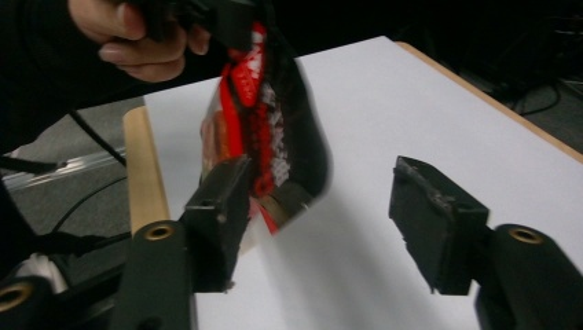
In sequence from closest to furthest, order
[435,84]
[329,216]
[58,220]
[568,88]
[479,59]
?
[329,216], [435,84], [58,220], [479,59], [568,88]

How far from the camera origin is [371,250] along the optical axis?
31.2 centimetres

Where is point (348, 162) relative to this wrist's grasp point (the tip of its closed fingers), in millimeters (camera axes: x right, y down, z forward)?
(68, -9, 286)

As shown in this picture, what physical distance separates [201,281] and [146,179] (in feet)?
1.264

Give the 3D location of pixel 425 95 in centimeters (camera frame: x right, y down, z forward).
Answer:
(22.3, -11.5, 49.4)

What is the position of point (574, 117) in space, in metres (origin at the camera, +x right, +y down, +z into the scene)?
(1.352, -0.225, 1.419)

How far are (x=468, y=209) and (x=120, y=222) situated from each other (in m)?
1.254

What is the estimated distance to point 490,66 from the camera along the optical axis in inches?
56.84

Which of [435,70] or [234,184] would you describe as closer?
[234,184]

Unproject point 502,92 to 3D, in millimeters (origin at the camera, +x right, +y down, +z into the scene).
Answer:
(1070, -364, 1499)

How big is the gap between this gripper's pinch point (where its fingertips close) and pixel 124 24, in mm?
143

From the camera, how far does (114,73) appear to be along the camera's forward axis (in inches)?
10.29

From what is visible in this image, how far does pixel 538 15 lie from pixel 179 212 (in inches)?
62.26

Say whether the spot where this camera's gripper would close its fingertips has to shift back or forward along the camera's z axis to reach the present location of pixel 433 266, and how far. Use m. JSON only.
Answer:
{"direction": "back", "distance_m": 0.035}

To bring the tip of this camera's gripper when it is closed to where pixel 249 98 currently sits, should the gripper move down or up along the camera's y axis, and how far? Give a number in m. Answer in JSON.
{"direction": "up", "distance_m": 0.038}

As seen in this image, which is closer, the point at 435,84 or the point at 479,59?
the point at 435,84

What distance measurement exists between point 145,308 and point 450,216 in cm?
6.6

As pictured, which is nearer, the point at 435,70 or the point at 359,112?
the point at 359,112

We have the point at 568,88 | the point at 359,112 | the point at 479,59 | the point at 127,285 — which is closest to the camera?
the point at 127,285

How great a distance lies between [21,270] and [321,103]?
18.56 inches

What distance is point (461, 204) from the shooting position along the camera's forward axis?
71mm

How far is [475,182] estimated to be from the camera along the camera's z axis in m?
0.369

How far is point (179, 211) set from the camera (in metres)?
0.355

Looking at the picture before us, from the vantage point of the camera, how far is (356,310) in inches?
10.75

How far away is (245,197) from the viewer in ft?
0.307

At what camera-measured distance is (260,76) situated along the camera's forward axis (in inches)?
5.31

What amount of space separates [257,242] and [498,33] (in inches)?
60.96
